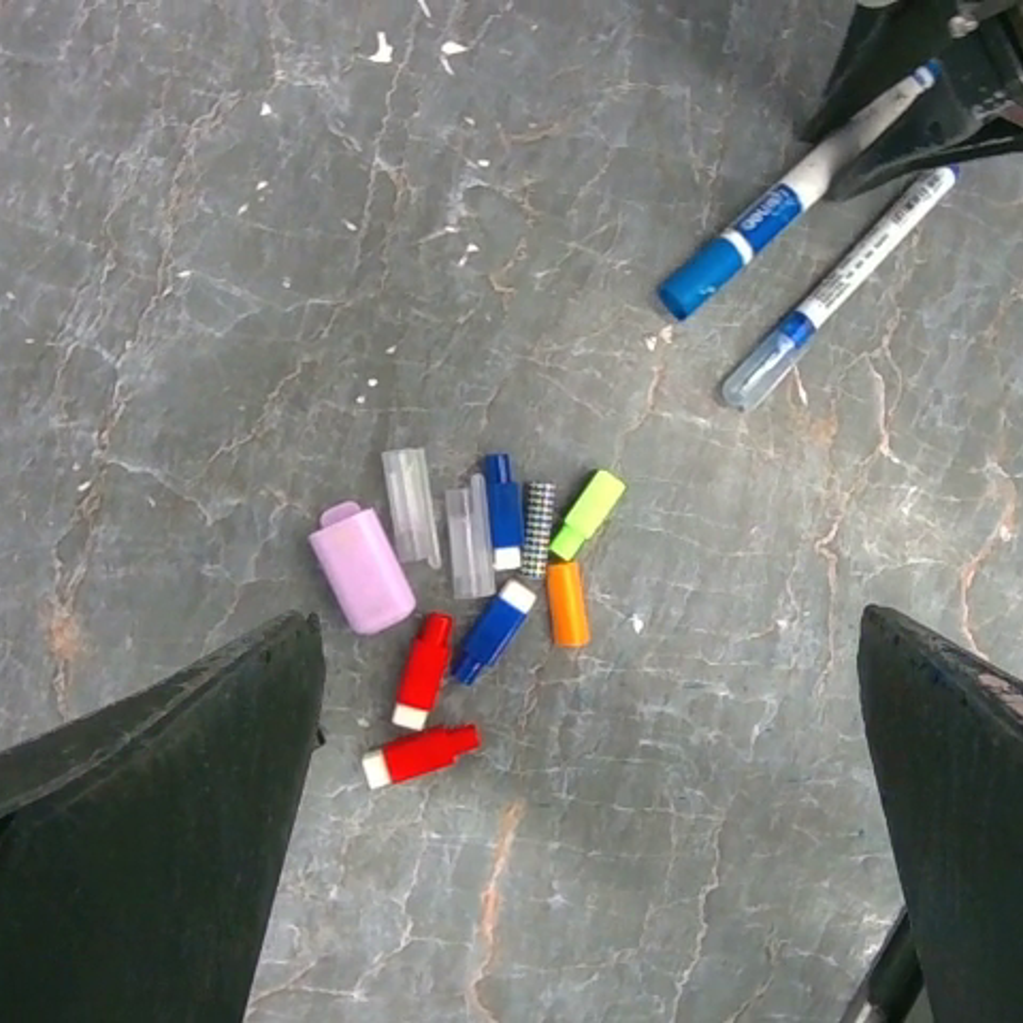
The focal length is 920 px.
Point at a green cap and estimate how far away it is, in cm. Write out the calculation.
Pixel: (606, 489)
Edges: (558, 554), (615, 475)
Apparent span = sqrt((615 - 558)**2 + (554 - 475)**2) = 97 px
Real span ~ 3.5 cm
Distance = focal length * real span / apparent span = 920 * 3.5 / 97 = 33.2 cm
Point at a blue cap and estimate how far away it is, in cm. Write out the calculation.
Pixel: (712, 267)
Edges: (666, 308), (734, 246)
Apparent span = sqrt((734 - 666)**2 + (308 - 246)**2) = 92 px
Real span ~ 3.4 cm
Distance = focal length * real span / apparent span = 920 * 3.4 / 92 = 34.0 cm
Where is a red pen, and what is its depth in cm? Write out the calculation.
Pixel: (429, 655)
Edges: (404, 728), (444, 614)
Apparent span = sqrt((444 - 404)**2 + (728 - 614)**2) = 121 px
Real span ~ 4.2 cm
Distance = focal length * real span / apparent span = 920 * 4.2 / 121 = 31.9 cm
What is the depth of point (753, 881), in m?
0.363
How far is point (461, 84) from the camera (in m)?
0.332
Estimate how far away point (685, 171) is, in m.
0.350
